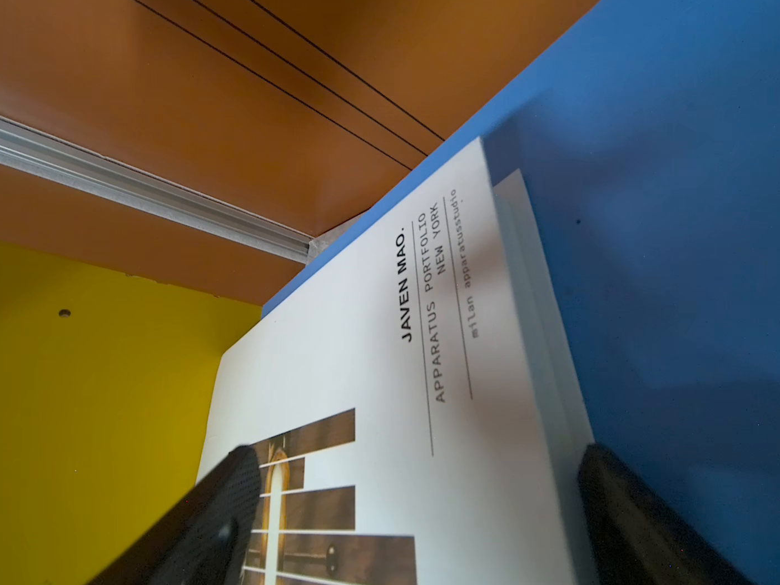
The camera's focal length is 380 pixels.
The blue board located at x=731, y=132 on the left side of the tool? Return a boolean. False
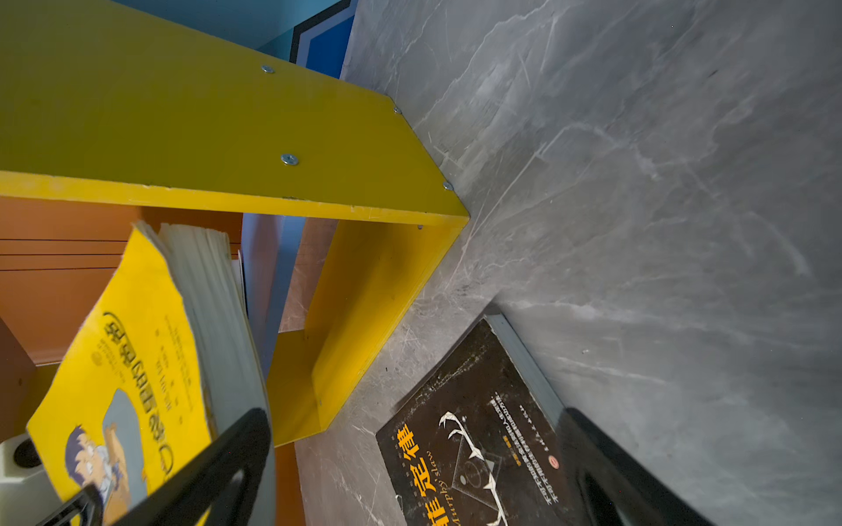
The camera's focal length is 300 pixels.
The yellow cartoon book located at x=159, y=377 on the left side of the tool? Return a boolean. True
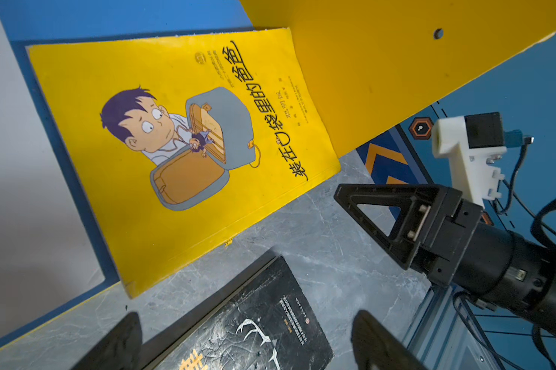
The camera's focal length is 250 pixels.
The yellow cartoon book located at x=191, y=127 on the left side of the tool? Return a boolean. True
